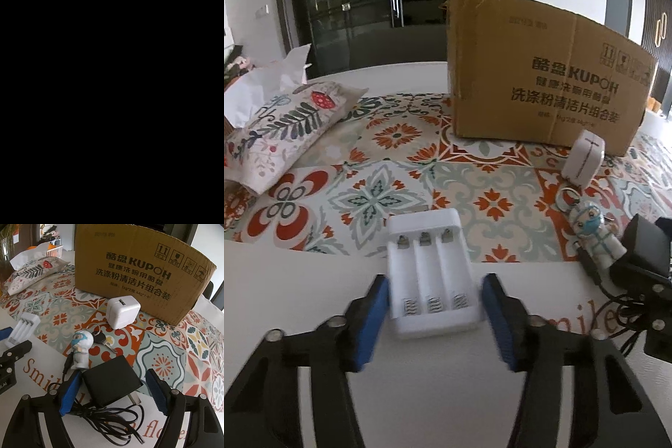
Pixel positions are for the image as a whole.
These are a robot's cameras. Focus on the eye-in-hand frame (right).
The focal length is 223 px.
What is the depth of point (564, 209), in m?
0.160
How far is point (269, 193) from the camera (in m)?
0.185
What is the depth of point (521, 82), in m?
0.159
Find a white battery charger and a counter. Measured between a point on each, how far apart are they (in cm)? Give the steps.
White battery charger: pixel (429, 278), depth ≈ 11.9 cm
Counter: pixel (256, 303), depth ≈ 11.6 cm
Offset in the image plane ≈ 13.1 cm
Depth offset = 11.9 - 11.6 = 0.3 cm
Straight-line distance = √(offset in the image plane² + depth offset²) = √(13.1² + 0.3²) = 13.1 cm
